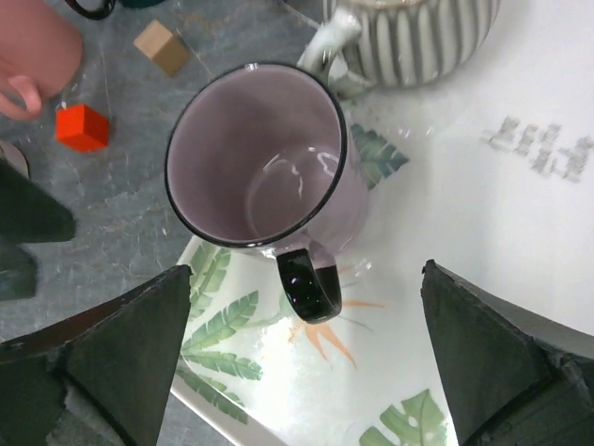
Reading the image from right to left, which do you come to first, the red block at pixel (84,126) or the pink cup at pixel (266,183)?
=> The pink cup.
If the arms must not cross, with one working from the image's left and the other from its right, which object goes to the right arm, the pink cup or the red block at pixel (84,126)?
=> The pink cup.
